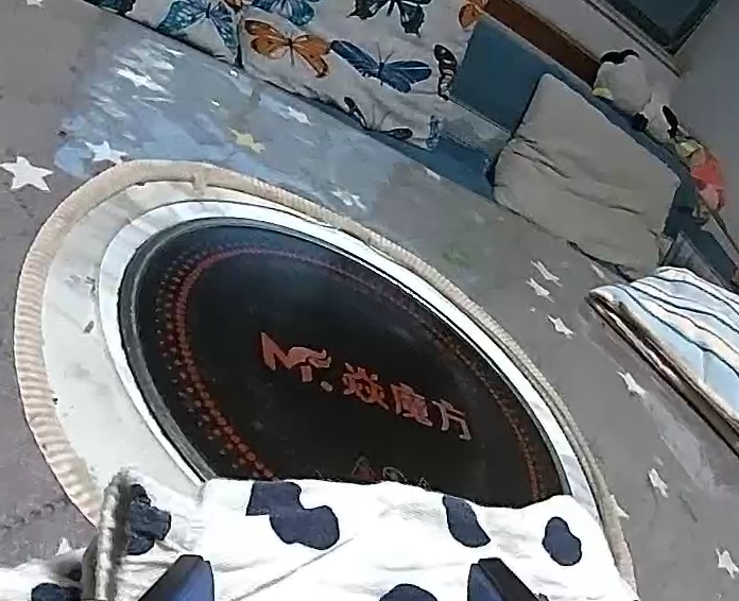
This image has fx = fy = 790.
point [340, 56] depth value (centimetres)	192.8
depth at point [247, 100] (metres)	0.561
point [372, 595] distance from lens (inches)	7.1
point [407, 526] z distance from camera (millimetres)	210
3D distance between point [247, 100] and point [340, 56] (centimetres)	144.5
